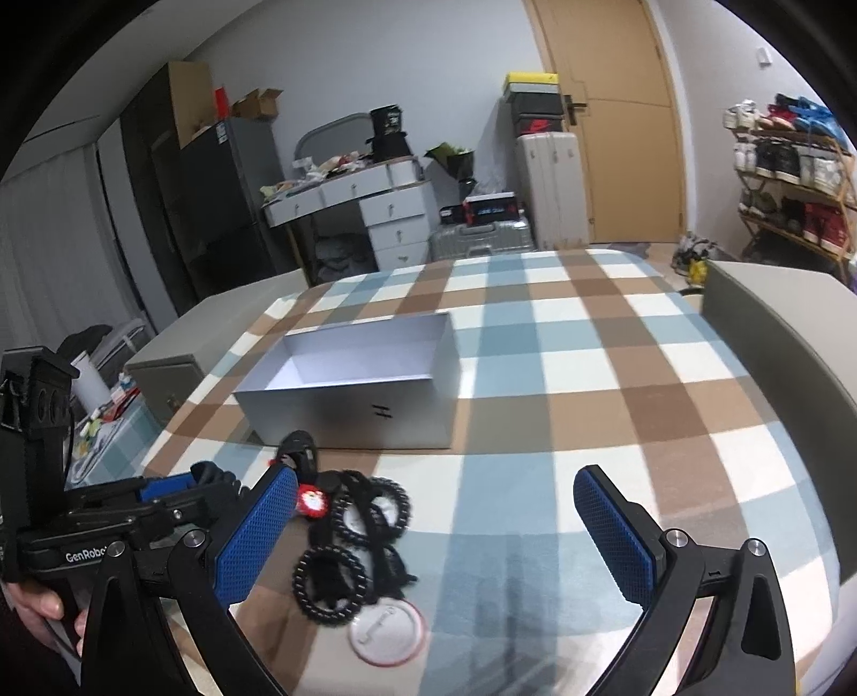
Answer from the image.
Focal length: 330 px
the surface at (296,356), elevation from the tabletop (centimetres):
3.8
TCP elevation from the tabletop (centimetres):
7.9
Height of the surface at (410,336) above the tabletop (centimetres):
4.5
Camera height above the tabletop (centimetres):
18.1
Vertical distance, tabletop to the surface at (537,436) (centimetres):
0.0
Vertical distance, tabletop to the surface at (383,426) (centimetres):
2.6
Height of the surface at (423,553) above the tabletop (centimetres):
0.0
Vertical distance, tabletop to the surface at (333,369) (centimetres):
1.7
